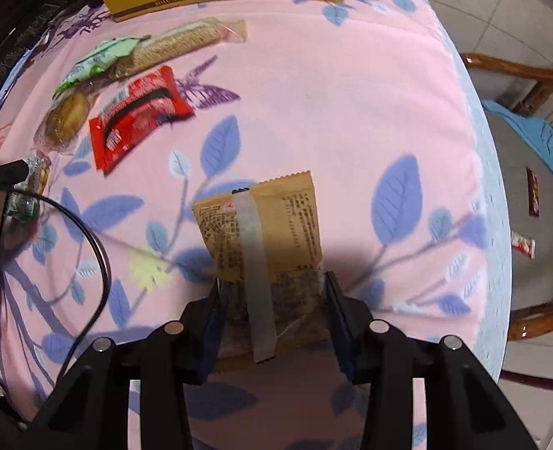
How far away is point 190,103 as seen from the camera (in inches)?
6.55

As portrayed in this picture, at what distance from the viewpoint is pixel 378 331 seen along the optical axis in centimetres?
7.4

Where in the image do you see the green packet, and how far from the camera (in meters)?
(102, 57), 0.152 meters

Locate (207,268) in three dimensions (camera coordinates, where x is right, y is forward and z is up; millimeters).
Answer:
(-37, 134, -23)

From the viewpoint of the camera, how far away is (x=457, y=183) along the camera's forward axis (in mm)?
131

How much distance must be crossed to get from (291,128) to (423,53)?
0.153 metres

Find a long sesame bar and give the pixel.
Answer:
(180,44)

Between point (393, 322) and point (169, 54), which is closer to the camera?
point (393, 322)

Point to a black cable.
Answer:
[92,240]

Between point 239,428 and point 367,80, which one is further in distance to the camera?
point 367,80

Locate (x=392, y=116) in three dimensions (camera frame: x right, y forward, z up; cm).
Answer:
(7.8, 14.7, 7.2)

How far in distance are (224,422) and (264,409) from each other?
1.04 inches

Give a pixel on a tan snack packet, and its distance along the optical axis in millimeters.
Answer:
(264, 233), 100 millimeters

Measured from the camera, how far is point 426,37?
0.166m

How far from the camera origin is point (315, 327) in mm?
110

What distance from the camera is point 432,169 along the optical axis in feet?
0.445

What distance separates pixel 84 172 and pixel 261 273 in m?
0.173

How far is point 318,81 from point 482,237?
0.153 m

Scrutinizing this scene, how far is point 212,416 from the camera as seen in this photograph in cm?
11.3

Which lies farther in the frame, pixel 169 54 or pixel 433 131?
pixel 169 54

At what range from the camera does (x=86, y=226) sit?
149 mm
